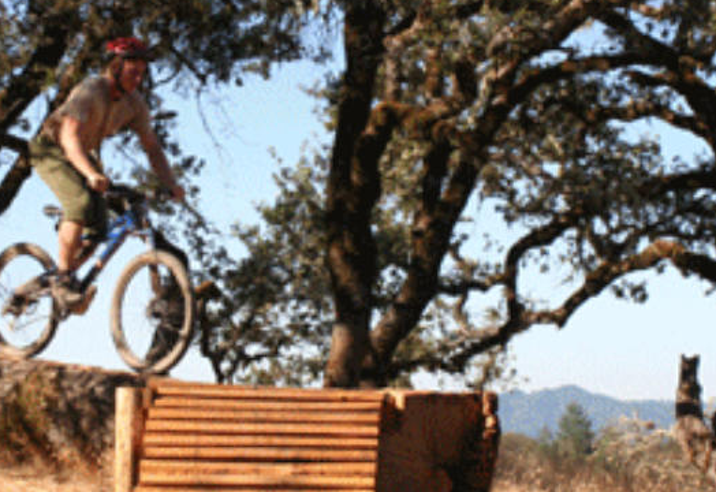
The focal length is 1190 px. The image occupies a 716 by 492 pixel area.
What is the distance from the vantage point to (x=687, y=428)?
17505mm

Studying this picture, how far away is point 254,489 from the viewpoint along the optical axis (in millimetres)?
7444

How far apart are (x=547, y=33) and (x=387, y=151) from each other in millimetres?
5133

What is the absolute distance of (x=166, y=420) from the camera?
7.84 meters

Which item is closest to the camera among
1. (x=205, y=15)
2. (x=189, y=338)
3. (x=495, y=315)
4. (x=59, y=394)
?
(x=189, y=338)

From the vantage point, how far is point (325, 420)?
26.0ft

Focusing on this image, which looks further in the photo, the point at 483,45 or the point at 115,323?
the point at 483,45

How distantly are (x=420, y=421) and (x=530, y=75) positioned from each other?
6.87 meters

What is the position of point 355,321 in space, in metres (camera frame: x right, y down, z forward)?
(-0.02, 0.91, 14.27)

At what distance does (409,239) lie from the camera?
64.2 ft

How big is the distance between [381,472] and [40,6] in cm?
872

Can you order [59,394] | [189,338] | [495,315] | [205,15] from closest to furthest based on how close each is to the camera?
[189,338] → [59,394] → [205,15] → [495,315]

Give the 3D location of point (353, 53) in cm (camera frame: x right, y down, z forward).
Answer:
(-6, -237, 1481)

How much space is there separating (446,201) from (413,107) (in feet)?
4.05

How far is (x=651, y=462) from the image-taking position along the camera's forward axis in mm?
16560

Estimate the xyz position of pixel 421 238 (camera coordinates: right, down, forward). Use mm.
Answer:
(790, -92, 14846)

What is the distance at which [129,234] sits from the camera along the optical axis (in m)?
9.15

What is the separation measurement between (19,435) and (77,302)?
233 cm

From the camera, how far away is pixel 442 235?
14725 mm

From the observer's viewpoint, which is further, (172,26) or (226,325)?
(226,325)

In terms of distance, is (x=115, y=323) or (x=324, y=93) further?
(x=324, y=93)

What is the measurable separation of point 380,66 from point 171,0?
3256mm

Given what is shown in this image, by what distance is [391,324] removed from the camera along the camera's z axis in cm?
1489
